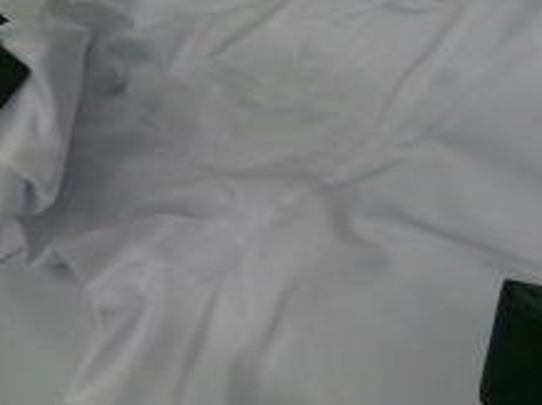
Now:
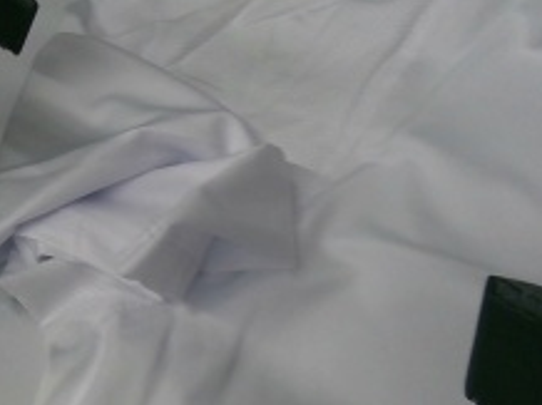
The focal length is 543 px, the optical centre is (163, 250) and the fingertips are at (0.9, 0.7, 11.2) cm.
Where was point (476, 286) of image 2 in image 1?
[494, 271]
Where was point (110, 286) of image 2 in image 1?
[158, 251]
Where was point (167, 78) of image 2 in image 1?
[207, 69]
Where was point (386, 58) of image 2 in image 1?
[418, 64]
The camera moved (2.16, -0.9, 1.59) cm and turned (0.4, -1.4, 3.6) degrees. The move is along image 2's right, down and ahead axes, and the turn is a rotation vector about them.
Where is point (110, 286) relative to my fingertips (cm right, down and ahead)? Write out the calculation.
Same point in image 1: (158, 251)
Lens distortion: small
With the camera's turn undone = (158, 251) rotated by (-0.4, 1.4, -3.6) degrees = (171, 255)
Shift in x = 171 - 110 = 61 px
Pixels from centre = 171 - 163 = 8 px
Depth = (focal length × move right - pixels from centre × move ahead) / shift = (543 × 2.16 - 8 × 1.59) / 61 = (1172.88 - 12.72) / 61 = 1160.16 / 61 = 19.0 cm
Right of the camera = (x - centre x) × depth / focal length = (110 - 163) × 19.0 / 543 = -1.9 cm
Down from the camera = (y - centre y) × depth / focal length = (286 - 250) × 19.0 / 543 = 1.3 cm
Offset = (right, down, depth) - fingertips = (-1.9, 1.3, 19.0) - (0.9, 0.7, 11.2) = (-2.8, 0.6, 7.8) cm
Would the fingertips close on that exact spot? no
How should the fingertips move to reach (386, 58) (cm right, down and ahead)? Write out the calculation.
Same point in image 1: (418, 64)
Lens distortion: small
With the camera's turn undone = (418, 64) rotated by (-0.4, 1.4, -3.6) degrees = (421, 50)
Shift in x = 421 - 386 = 35 px
Pixels from centre = 421 - 163 = 258 px
Depth = (focal length × move right - pixels from centre × move ahead) / shift = (543 × 2.16 - 258 × 1.59) / 35 = (1172.88 - 410.22) / 35 = 762.66 / 35 = 21.8 cm
Right of the camera ≈ 9.0 cm
Down from the camera ≈ -7.8 cm
Offset = (right, down, depth) - fingertips = (9.0, -7.8, 21.8) - (0.9, 0.7, 11.2) = (8.1, -8.5, 10.6) cm
Would the fingertips close on that exact spot? no
